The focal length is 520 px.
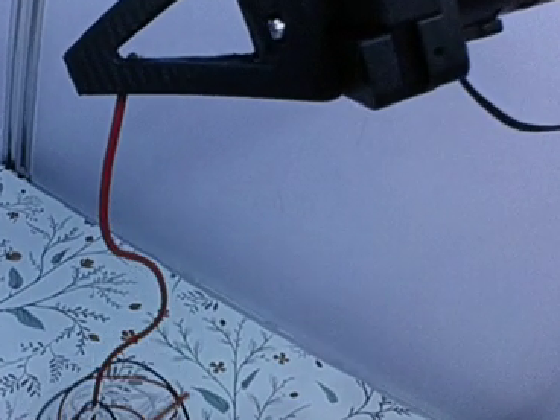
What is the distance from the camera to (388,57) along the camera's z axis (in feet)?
0.41

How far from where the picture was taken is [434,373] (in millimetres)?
492

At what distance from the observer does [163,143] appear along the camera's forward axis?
542mm

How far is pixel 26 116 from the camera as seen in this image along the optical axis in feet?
2.01

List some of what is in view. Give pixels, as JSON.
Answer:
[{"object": "red cable", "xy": [108, 172]}]

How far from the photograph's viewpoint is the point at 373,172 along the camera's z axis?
454 millimetres

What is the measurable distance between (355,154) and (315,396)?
21.2 cm

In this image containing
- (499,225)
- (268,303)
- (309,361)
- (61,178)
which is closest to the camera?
(499,225)

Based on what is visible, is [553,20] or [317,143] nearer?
[553,20]

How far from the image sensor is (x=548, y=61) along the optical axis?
1.176 ft

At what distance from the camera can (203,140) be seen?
20.45 inches

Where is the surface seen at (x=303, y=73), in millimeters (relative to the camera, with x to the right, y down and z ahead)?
(7, -38, 142)

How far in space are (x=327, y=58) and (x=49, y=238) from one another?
44.2 centimetres

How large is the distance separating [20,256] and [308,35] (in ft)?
1.39

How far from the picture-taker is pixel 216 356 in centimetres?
43.1

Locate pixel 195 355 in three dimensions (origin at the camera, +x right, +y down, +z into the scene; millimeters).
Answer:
(-70, 124, 426)

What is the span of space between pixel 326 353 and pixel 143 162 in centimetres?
29.0

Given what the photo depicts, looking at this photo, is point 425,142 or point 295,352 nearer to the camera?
point 425,142
